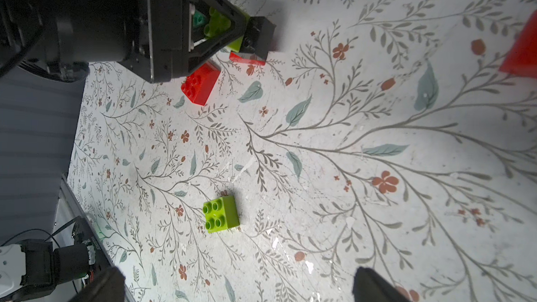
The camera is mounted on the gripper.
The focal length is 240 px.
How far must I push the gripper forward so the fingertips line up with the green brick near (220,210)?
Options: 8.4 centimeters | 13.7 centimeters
13.7 centimeters
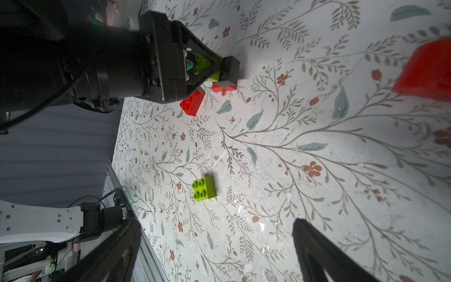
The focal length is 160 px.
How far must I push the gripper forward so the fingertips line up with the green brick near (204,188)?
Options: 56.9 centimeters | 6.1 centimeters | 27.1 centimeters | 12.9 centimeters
12.9 centimeters
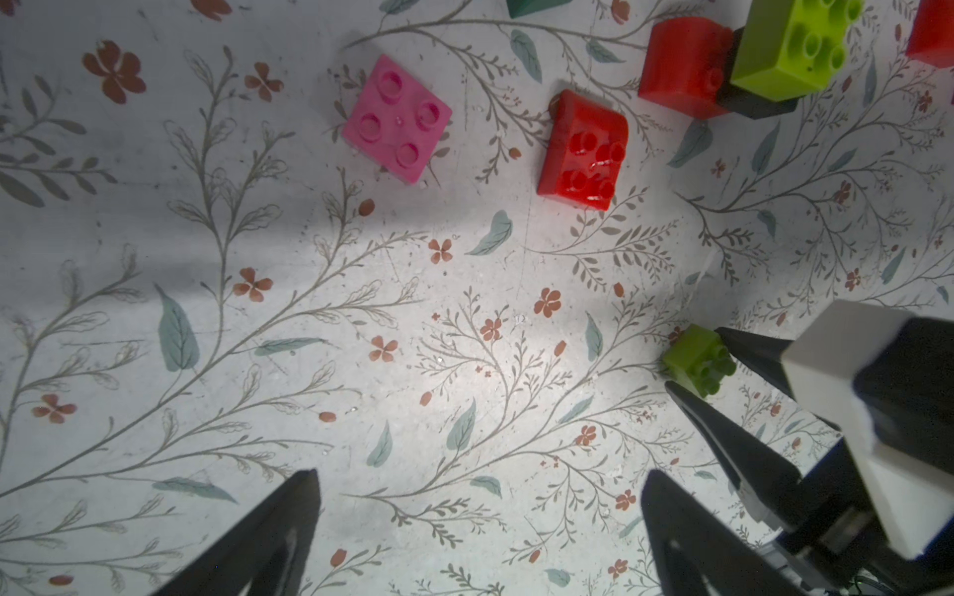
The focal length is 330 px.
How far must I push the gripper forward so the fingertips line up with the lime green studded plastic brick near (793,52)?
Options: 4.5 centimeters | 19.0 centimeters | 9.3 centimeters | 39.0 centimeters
9.3 centimeters
